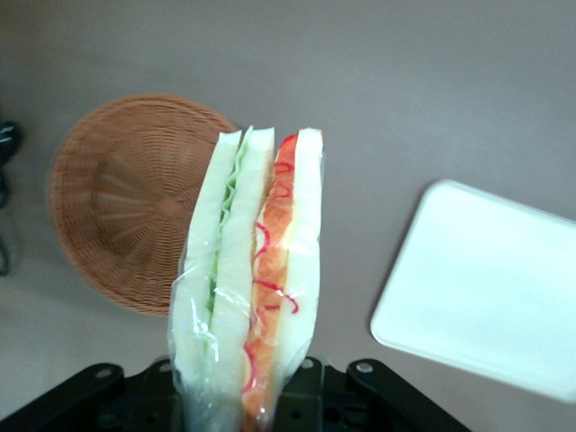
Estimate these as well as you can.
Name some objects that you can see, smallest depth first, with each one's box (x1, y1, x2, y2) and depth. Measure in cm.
- brown wicker basket: [50, 94, 238, 315]; 49.5 cm
- white tray: [371, 180, 576, 402]; 52.3 cm

